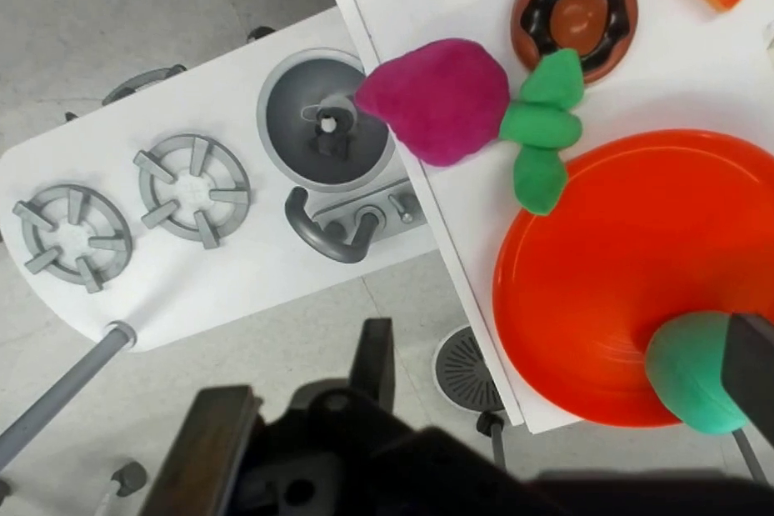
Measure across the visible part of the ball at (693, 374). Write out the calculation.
Real span ≈ 6.4 cm
Opposite edges: (682, 315), (704, 432)
Span in pixels = sqrt((704 - 682)^2 + (432 - 315)^2) = 119 px
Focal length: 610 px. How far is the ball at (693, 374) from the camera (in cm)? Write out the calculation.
Distance = focal length * real span / span in pixels = 610 * 6.4 / 119 = 32.8 cm
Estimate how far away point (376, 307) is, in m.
1.301
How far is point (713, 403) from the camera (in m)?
0.319
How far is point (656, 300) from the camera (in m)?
0.360
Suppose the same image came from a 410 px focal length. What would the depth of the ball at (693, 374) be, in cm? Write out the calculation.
Distance = focal length * real span / span in pixels = 410 * 6.4 / 119 = 22.1 cm
